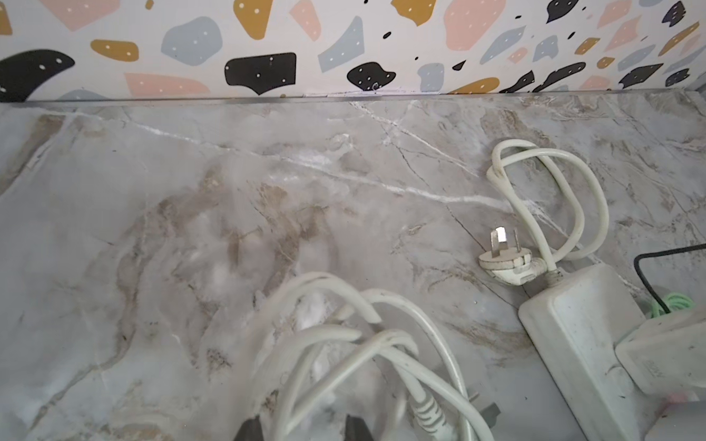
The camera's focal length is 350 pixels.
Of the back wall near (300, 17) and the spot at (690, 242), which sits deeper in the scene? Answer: the spot at (690, 242)
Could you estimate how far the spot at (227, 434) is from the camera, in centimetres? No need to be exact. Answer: 17 cm
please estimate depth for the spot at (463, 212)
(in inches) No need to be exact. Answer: 12 in
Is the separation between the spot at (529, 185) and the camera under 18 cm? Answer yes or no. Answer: no
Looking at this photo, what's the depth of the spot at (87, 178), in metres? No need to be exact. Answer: 0.19 m
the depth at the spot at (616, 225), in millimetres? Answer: 363 mm
